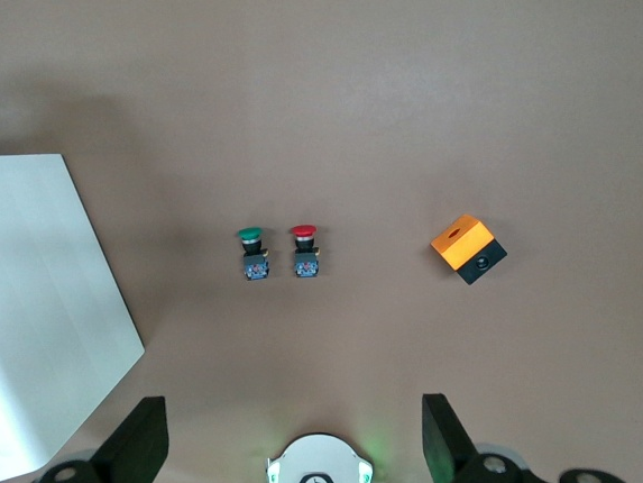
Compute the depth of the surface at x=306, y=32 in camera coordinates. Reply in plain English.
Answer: The camera sees the surface at x=306, y=32 at a depth of 63.0 cm.
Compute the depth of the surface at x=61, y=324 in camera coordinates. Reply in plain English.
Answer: The camera sees the surface at x=61, y=324 at a depth of 56.6 cm.
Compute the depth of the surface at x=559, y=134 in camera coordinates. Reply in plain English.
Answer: The camera sees the surface at x=559, y=134 at a depth of 65.0 cm.
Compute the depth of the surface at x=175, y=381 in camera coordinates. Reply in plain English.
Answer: The camera sees the surface at x=175, y=381 at a depth of 76.3 cm.
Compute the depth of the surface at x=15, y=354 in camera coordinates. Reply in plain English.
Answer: The camera sees the surface at x=15, y=354 at a depth of 48.1 cm.
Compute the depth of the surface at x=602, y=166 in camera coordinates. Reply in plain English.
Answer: The camera sees the surface at x=602, y=166 at a depth of 65.8 cm.
